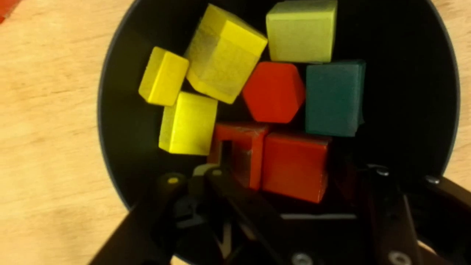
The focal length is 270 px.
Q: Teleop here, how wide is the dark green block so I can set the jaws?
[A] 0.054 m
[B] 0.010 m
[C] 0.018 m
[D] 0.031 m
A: D
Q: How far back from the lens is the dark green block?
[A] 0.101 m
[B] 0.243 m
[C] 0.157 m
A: C
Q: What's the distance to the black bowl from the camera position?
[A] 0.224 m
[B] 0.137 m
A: B
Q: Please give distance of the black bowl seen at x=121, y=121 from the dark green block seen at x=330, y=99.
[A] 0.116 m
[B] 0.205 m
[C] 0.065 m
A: A
